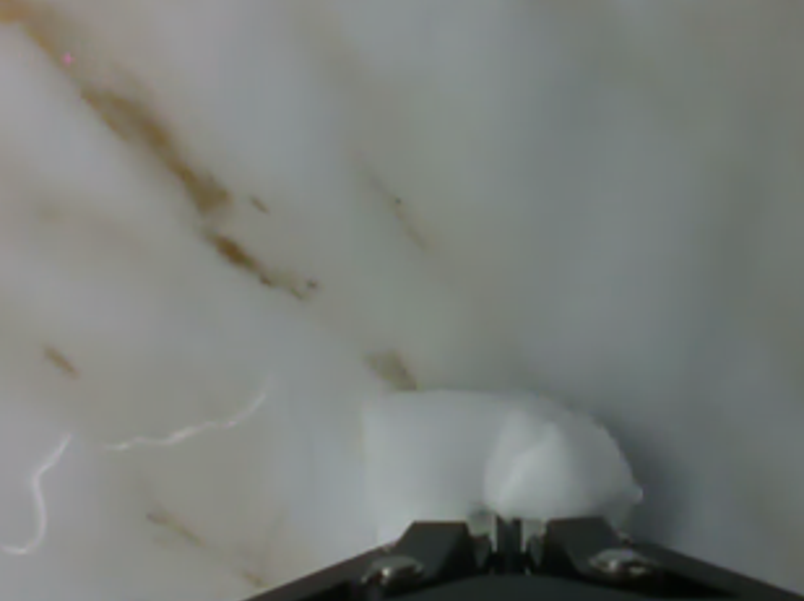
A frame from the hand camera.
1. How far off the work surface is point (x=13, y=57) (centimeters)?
0.0 cm.
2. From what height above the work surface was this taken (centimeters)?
27.1 cm.
